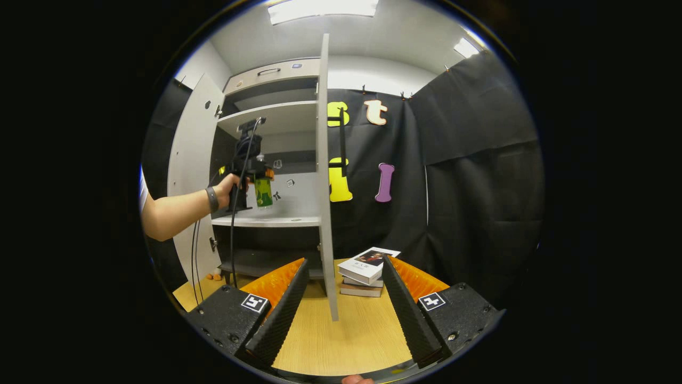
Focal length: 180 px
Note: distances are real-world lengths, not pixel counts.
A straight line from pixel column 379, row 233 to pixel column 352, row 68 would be 68.7 inches long.
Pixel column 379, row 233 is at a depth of 45.5 inches.
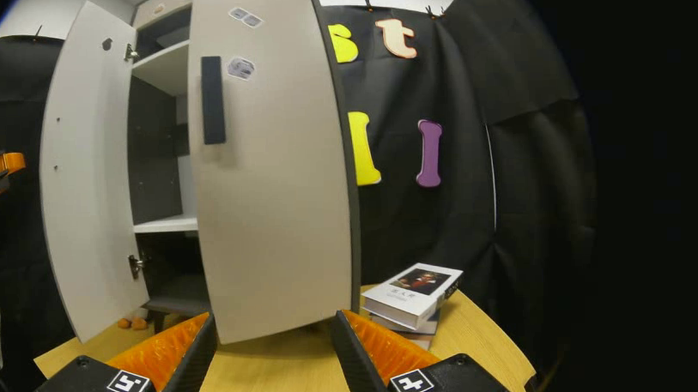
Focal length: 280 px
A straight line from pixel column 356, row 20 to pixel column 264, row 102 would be 41.9 inches long.
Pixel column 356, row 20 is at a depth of 40.5 inches.
